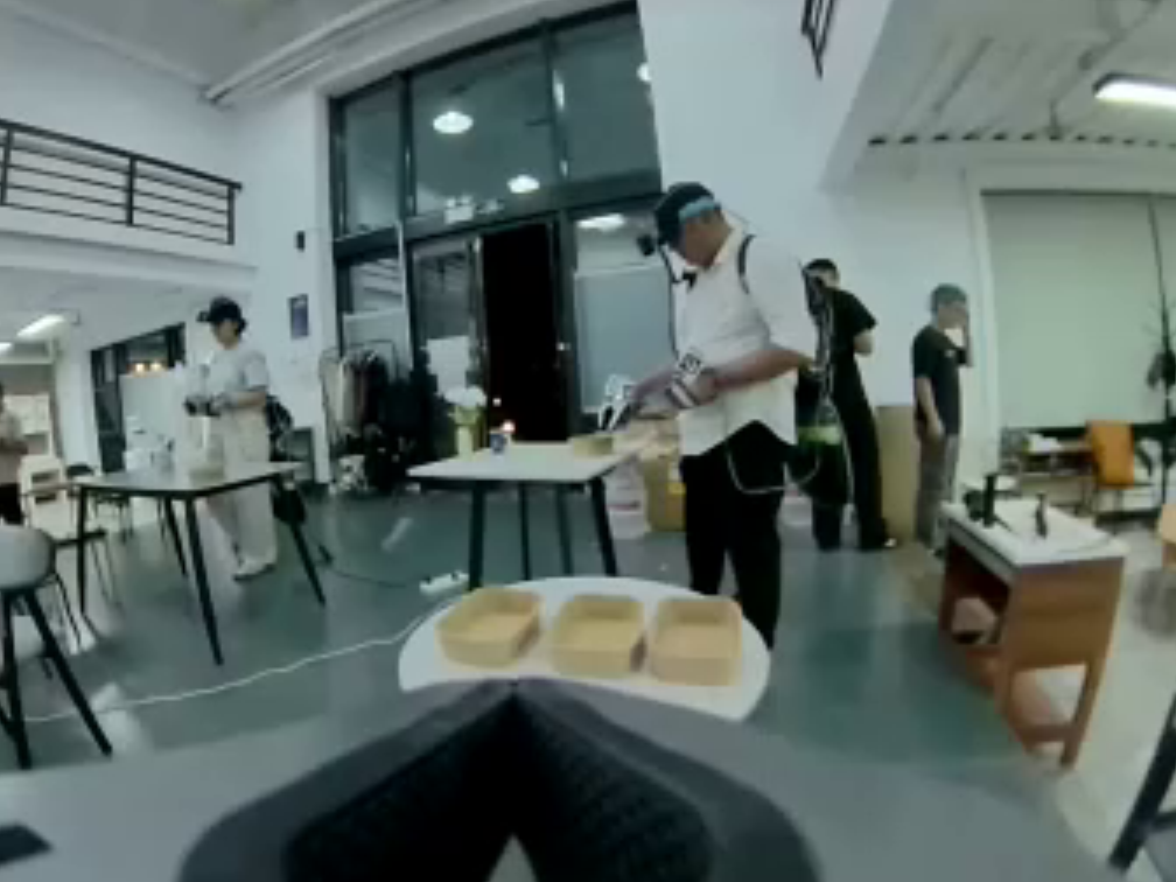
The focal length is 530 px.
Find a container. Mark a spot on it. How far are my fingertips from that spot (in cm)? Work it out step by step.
Where the fingertips would meet: pixel (492, 664), depth ≈ 10.7 cm
Container: pixel (600, 628), depth ≈ 73.2 cm
Forward = object depth − fingertip depth = 73.2 − 10.7 = 62.5 cm
Right of the fingertips ≈ 11.6 cm
Down from the fingertips ≈ 25.5 cm
Distance = √(forward² + right² + down²) = √(62.5² + 11.6² + 25.5²) = 68.5 cm
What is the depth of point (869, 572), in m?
2.275
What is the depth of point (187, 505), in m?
1.871
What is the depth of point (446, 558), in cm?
307.6
